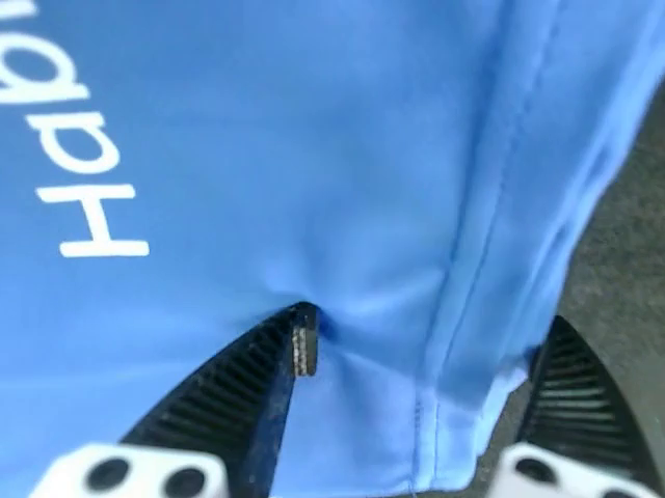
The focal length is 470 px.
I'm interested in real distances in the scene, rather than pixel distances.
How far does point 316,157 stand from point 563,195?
5.2 cm

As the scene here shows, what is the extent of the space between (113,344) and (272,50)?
8.8cm

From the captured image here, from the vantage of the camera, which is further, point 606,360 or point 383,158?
point 606,360

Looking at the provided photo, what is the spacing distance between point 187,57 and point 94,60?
0.018 m

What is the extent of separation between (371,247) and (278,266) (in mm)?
24

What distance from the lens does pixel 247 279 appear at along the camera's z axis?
11.8cm

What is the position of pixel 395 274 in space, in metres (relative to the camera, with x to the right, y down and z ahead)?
(0.012, 0.006, 0.114)

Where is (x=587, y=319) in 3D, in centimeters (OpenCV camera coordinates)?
(6.8, 1.9, 13.1)

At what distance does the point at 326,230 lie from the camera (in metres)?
0.110

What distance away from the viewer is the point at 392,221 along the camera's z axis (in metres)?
0.107

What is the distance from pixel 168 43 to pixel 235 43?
1.2cm

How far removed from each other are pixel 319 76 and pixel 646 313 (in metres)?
0.108

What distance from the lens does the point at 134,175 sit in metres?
0.102

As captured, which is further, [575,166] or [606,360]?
[606,360]

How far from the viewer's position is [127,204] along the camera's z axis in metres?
0.106

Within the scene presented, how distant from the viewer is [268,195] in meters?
0.105

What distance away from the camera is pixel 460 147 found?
0.321ft

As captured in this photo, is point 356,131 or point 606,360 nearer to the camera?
point 356,131

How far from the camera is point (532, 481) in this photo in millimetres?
73

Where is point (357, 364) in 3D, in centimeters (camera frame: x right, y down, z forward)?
(0.4, 3.2, 13.1)

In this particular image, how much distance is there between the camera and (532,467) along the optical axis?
0.077 metres
